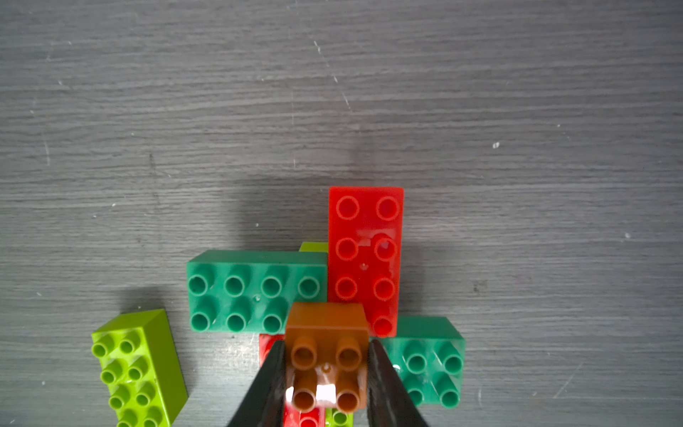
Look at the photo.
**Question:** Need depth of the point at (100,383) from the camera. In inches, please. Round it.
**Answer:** 7 inches

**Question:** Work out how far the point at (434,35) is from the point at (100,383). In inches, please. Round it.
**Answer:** 12 inches

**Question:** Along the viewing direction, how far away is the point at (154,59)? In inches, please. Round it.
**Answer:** 5 inches

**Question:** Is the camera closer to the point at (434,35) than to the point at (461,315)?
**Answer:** yes

